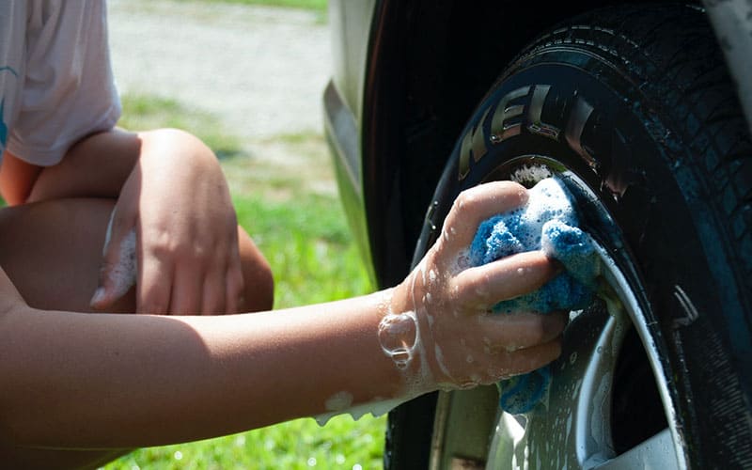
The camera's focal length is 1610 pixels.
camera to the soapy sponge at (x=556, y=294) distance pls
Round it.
110 centimetres from the camera.
